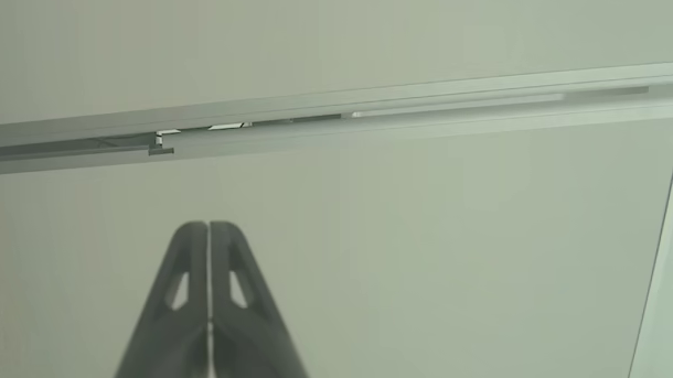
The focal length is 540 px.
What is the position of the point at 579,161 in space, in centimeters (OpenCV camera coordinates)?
(34.8, -4.0, 87.9)

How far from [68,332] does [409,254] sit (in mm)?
529

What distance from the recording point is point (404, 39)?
0.739 metres

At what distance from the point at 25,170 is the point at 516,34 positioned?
0.678 m

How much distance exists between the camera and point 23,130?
638mm

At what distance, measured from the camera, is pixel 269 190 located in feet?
2.514

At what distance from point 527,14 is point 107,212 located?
0.620 m

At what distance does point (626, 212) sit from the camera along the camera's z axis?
93.1 cm

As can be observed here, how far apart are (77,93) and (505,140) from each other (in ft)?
1.951

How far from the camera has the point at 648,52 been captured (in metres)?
0.841

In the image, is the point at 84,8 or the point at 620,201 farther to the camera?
the point at 620,201

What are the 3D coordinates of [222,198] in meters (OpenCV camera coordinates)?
(-0.160, 0.013, 0.752)

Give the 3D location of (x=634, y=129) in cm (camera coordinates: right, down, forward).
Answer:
(42.5, -8.7, 88.7)

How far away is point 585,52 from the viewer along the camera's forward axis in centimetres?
81.6

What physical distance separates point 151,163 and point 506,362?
67.4cm

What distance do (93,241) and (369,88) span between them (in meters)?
0.437

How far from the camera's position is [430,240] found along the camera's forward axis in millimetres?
858

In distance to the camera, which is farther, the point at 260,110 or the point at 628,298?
the point at 628,298

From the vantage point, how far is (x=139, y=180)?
71.0cm

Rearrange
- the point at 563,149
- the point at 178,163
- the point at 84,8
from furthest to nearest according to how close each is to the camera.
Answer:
the point at 563,149
the point at 178,163
the point at 84,8

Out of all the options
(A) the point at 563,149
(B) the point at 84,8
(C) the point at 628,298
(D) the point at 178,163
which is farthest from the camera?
(C) the point at 628,298

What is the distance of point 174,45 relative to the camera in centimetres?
65.8
